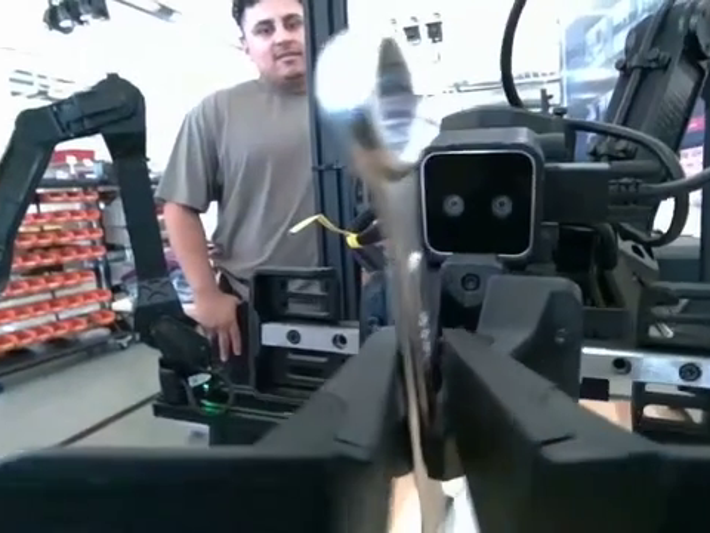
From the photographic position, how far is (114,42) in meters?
3.387

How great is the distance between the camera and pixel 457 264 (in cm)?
17.0

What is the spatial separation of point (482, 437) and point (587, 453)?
0.077 ft

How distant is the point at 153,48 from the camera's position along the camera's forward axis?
342.1 cm

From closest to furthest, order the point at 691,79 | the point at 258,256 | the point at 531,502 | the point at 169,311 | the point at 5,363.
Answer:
the point at 531,502 < the point at 691,79 < the point at 169,311 < the point at 258,256 < the point at 5,363

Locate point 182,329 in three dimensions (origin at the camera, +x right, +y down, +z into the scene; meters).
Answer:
(-0.208, 0.076, 0.598)

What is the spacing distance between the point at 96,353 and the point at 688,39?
3.480 metres

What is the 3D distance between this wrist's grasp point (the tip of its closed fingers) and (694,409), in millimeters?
128

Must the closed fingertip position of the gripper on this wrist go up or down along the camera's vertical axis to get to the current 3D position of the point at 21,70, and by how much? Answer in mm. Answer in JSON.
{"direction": "up", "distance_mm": 1306}

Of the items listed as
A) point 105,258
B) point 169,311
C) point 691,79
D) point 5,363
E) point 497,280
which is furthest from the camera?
point 105,258

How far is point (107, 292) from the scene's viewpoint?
324.1 centimetres

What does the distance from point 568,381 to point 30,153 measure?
648mm

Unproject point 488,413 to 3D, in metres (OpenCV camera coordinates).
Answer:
(0.021, 0.023, 0.075)

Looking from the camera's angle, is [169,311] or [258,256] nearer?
[169,311]

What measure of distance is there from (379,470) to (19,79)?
4.095m

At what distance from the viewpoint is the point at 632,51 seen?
31.8 cm

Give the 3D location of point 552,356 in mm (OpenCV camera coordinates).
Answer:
(61, 28, 148)

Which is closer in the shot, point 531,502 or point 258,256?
point 531,502

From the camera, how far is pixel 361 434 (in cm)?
6.2

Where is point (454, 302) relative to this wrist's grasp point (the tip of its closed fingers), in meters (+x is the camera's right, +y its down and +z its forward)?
(0.019, -0.007, 0.058)

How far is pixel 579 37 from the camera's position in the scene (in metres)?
1.341

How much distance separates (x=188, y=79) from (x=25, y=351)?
2.048 meters

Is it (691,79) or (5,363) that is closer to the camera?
(691,79)

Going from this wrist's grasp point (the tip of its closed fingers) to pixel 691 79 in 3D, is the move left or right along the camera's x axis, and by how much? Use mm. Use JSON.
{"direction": "right", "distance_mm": 198}

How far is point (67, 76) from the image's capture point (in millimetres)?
3418

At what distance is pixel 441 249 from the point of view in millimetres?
182

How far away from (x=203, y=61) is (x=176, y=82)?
237mm
